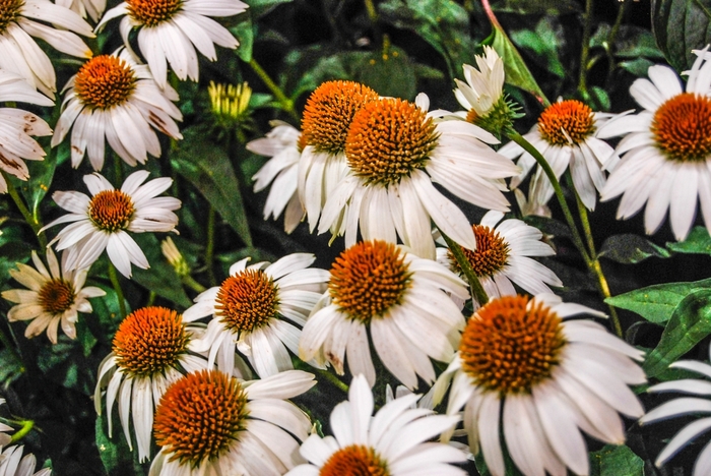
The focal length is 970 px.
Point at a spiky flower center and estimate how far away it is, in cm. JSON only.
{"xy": [511, 345], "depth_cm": 39.1}
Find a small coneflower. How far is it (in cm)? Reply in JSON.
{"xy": [386, 313], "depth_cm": 43.0}
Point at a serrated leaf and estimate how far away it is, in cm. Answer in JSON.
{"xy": [212, 179], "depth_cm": 62.5}
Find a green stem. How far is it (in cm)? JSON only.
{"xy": [467, 271], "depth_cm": 44.8}
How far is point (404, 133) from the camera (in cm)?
45.4
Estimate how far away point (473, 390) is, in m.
0.397
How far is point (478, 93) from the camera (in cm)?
47.6
